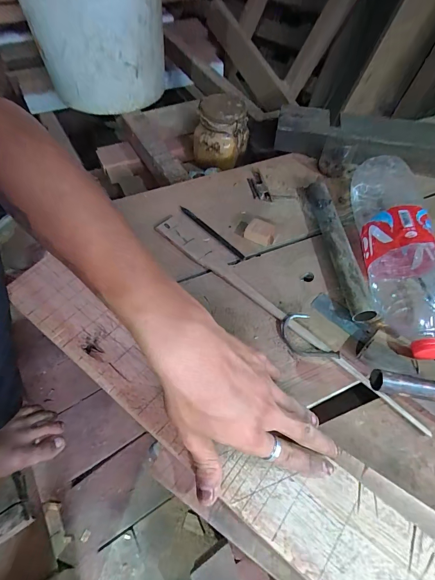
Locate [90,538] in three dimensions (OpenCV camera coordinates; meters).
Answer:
(-0.325, 0.637, 0.818)

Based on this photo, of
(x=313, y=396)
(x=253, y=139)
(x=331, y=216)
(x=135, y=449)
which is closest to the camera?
(x=313, y=396)

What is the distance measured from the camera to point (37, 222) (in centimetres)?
23.9

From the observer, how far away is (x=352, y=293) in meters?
0.41

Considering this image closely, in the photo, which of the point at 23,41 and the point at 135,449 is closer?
the point at 135,449

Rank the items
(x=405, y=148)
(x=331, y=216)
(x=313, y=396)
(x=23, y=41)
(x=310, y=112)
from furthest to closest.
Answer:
(x=23, y=41)
(x=310, y=112)
(x=405, y=148)
(x=331, y=216)
(x=313, y=396)

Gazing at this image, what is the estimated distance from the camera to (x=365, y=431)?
13.32 inches

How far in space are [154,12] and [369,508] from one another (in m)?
0.87

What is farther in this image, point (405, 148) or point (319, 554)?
point (405, 148)

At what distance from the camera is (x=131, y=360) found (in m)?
0.33

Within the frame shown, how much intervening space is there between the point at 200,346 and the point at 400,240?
31.0 cm

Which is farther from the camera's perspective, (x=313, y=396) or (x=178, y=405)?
(x=313, y=396)

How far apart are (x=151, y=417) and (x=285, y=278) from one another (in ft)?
0.84

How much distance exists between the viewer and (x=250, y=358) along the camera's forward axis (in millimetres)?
259

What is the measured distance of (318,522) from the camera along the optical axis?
25.9cm

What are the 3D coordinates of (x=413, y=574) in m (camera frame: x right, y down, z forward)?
(0.149, 0.216, 0.242)

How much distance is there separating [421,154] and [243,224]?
1.139ft

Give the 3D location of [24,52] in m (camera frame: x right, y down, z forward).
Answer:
(-0.663, -0.817, 1.086)

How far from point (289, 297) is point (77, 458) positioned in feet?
2.77

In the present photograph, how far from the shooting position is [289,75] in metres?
0.98

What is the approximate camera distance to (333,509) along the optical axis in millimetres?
264

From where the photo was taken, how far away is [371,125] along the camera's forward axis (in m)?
0.54

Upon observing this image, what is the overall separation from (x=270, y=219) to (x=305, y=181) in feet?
0.37
